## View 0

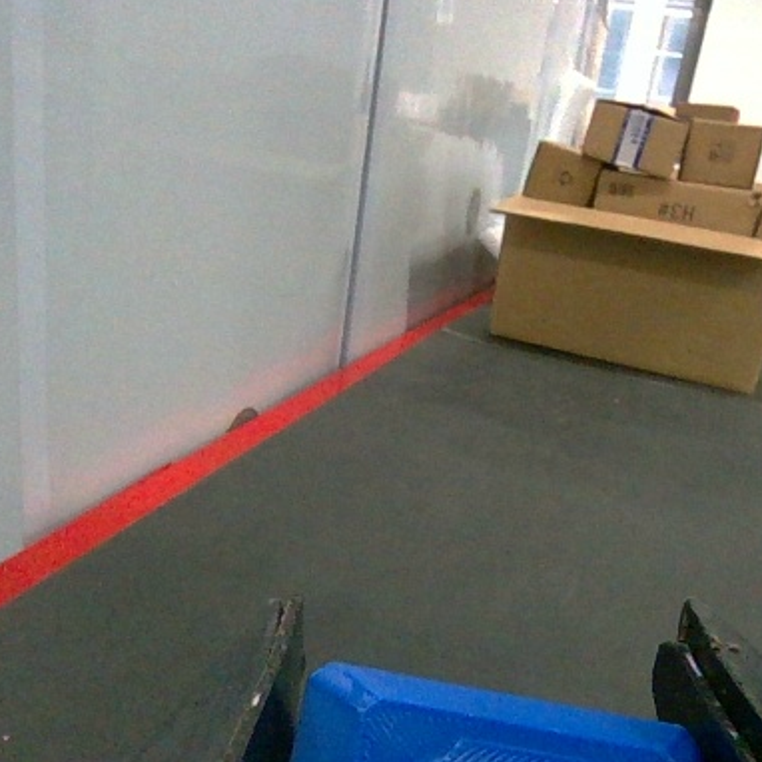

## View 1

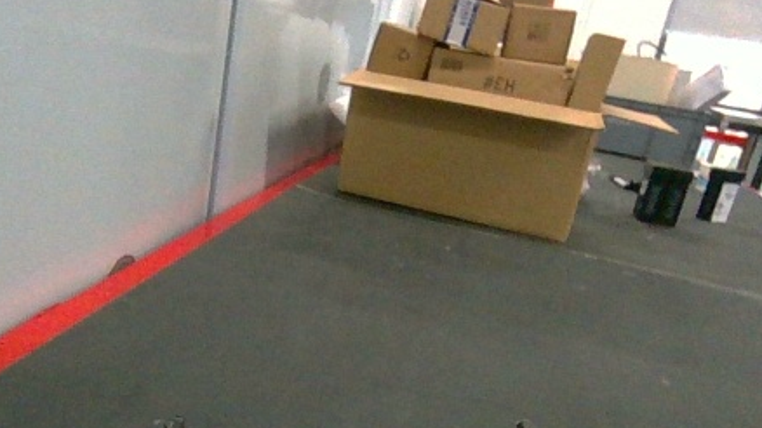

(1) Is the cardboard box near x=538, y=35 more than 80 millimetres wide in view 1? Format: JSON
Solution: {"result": true}
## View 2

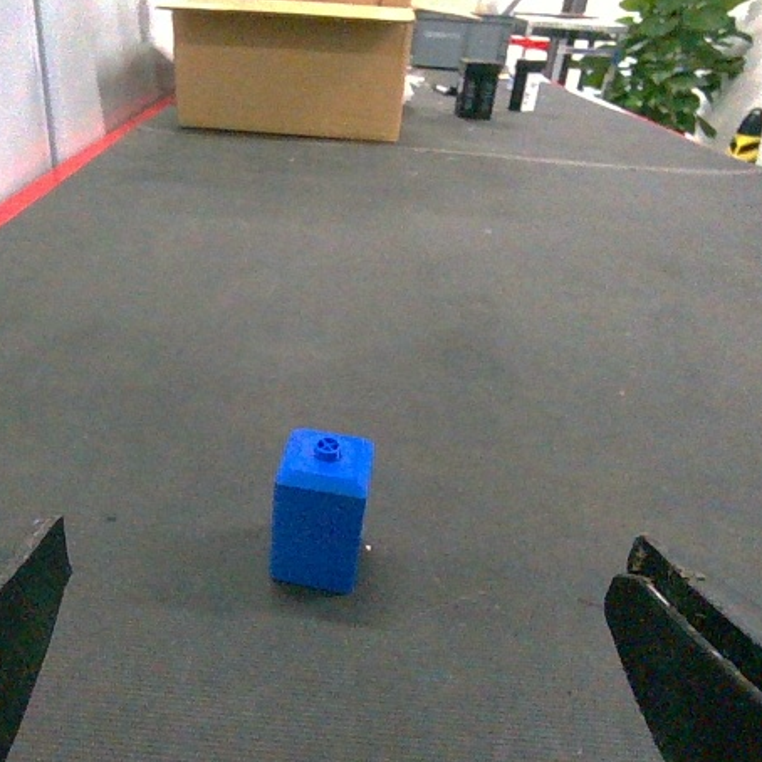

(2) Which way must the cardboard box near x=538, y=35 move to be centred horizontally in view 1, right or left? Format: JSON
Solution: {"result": "left"}
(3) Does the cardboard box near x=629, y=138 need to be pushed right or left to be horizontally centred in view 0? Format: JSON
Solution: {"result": "left"}
